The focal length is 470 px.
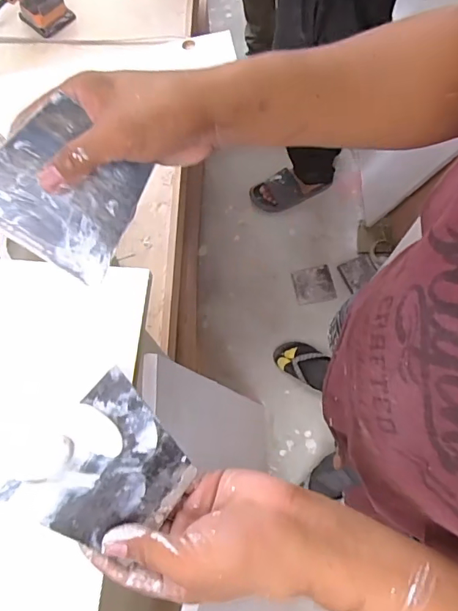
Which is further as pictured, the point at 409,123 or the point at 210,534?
the point at 409,123

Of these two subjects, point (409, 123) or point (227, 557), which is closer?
point (227, 557)

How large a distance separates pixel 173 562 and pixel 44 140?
0.903ft

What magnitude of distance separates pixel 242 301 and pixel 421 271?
1231 millimetres

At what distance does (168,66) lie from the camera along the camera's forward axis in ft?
3.90

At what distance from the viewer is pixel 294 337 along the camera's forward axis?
145.8cm

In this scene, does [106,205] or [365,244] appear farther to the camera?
[365,244]

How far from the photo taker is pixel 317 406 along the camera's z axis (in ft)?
4.60

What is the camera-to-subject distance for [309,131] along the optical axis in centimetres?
34.3

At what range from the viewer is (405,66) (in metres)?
0.33

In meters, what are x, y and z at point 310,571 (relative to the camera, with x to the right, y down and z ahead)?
(0.049, 0.160, 0.289)

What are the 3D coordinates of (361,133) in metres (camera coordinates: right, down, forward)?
(0.100, -0.131, 0.356)

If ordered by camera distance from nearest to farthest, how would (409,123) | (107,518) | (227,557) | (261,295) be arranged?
(227,557) < (107,518) < (409,123) < (261,295)

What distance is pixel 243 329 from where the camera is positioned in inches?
58.68

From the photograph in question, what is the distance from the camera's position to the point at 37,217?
316 millimetres

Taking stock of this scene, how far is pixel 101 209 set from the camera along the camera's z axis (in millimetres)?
324

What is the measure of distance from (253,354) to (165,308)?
1.651 feet

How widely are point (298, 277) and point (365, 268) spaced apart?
21.2 centimetres

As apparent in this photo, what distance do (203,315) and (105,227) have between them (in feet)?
3.90

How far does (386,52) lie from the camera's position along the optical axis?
32.7 centimetres

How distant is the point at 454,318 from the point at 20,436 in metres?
0.41

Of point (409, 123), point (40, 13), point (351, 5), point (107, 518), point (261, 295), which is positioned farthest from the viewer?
point (261, 295)

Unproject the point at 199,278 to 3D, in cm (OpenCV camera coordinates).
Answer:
(-9.7, -8.9, 155.1)
